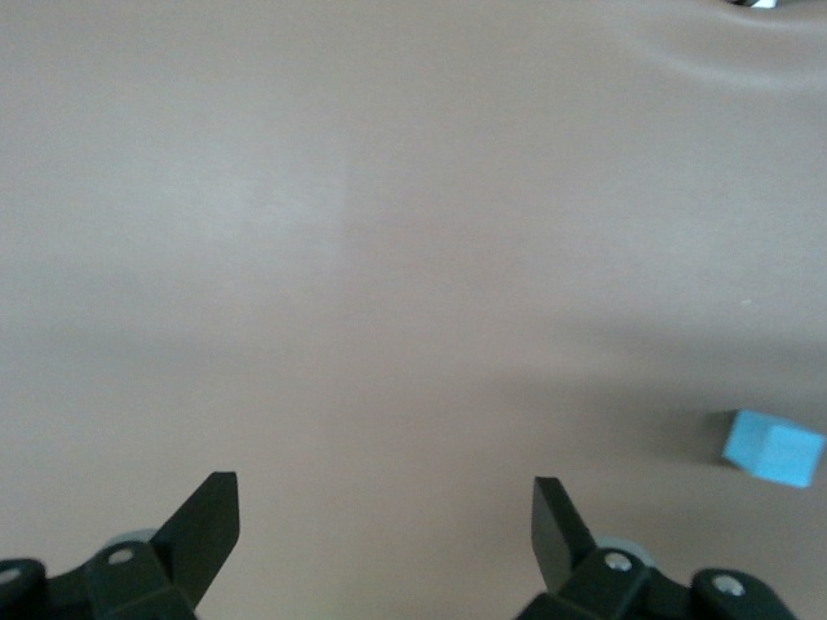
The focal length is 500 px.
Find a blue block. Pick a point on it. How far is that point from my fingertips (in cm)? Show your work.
Where the fingertips would meet: at (386, 504), depth ~ 16.4 cm
Blue block: at (774, 446), depth ~ 55.5 cm
Forward = object depth - fingertip depth = 55.5 - 16.4 = 39.1 cm
Right of the fingertips ~ 40.9 cm
Down from the fingertips ~ 8.4 cm
Straight-line distance = sqrt(forward**2 + right**2 + down**2) = sqrt(39.1**2 + 40.9**2 + 8.4**2) = 57.2 cm
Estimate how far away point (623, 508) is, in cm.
62.4
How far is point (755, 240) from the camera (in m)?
0.577
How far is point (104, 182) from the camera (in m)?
0.613
